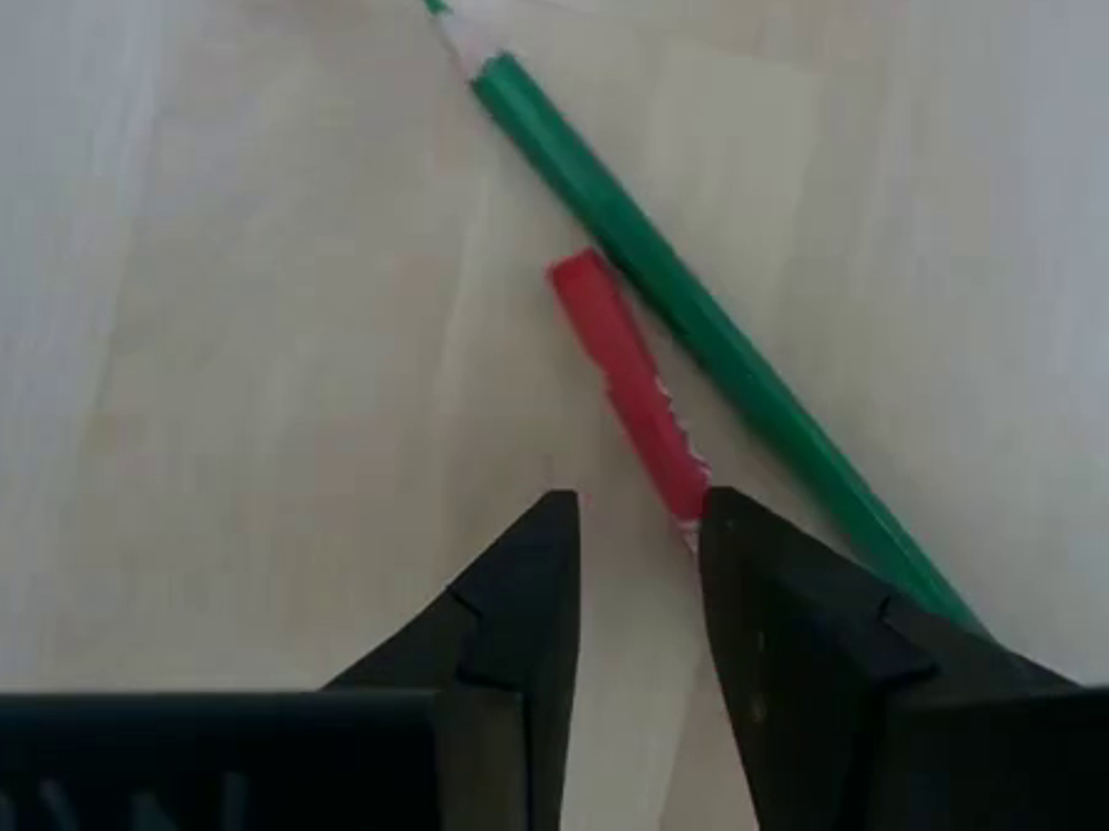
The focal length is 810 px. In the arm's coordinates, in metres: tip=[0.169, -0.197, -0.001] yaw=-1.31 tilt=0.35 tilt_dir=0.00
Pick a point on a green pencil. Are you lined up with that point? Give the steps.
Green pencil: pixel (517, 102)
Going straight down, the gripper lands at: (620, 517)
Error right in the image ≈ -0.015 m
Error up in the image ≈ 0.060 m
Image right, in the arm's axes = (cos(yaw), sin(yaw)) = (cos(-1.31), sin(-1.31)) = (0.258, -0.966)
Image up, in the arm's axes = (-sin(yaw), cos(yaw)) = (0.966, 0.258)
Move = error right · image right + error up · image up = -0.015 · (0.258, -0.966) + 0.060 · (0.966, 0.258) = (0.054, 0.030) m
Target = tip + move = (0.169, -0.197) + (0.054, 0.030) = (0.223, -0.167) m
Distance to move = √(0.054² + 0.030²) = 0.062 m
Lined up (within 0.02 m)? 0.062 ≥ 0.02, so no
